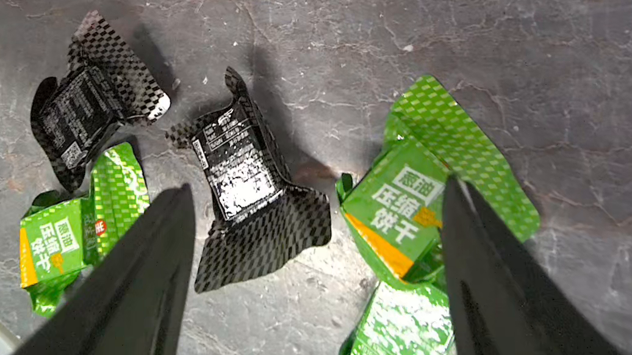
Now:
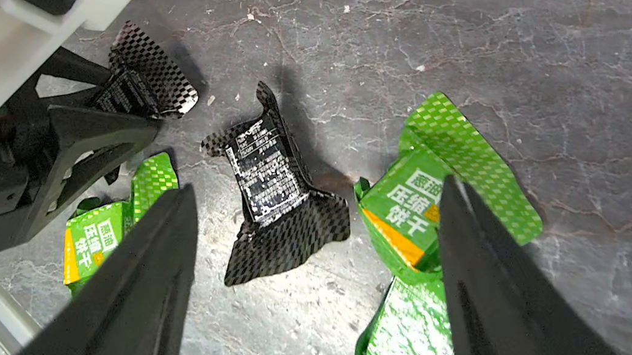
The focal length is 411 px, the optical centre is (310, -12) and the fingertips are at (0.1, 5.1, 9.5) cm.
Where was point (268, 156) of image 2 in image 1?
[239, 150]
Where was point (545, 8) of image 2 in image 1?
out of view
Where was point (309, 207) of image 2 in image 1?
[286, 204]
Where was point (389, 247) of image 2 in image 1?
[375, 256]
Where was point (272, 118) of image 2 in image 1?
[243, 107]
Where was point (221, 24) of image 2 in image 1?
out of view
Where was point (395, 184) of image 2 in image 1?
[380, 183]
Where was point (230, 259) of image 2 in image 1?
[201, 258]
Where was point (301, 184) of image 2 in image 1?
[276, 179]
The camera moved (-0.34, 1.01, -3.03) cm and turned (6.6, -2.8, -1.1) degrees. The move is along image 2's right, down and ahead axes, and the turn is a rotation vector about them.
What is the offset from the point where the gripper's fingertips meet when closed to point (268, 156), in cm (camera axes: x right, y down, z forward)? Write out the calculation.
In image 1: (239, 150)
Lens distortion: small
Without the rotation = (239, 150) rotated by (-6.6, 2.8, 1.1) degrees = (253, 205)
Parallax in y = 205 - 156 = 49 px
Pixels from centre = 205 - (-12) = 217 px
Depth = (focal length * move down - pixels from centre * move ahead) / parallax = (411 * 1.01 - 217 * (-3.03)) / 49 = (415.11 - (-657.51)) / 49 = 1072.62 / 49 = 21.9 cm
Right of the camera ~ -2.2 cm
Down from the camera ~ 8.3 cm
Offset = (right, down, depth) - fingertips = (-2.2, 8.3, 21.9) - (0.1, 5.1, 9.5) = (-2.3, 3.2, 12.4) cm
Is that point where the fingertips would close? no
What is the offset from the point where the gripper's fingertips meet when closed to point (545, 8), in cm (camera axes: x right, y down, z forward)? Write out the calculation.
In image 1: out of view, so can't triangulate
Estimated depth ~ 20.6 cm
Right of the camera = (x - centre x) * depth / focal length = (545 - 310) * 20.6 / 411 = 11.8 cm
Down from the camera = (y - centre y) * depth / focal length = (8 - (-12)) * 20.6 / 411 = 1.0 cm
Offset = (right, down, depth) - fingertips = (11.8, 1.0, 20.6) - (0.1, 5.1, 9.5) = (11.7, -4.1, 11.1) cm
Is that point where the fingertips would close? no
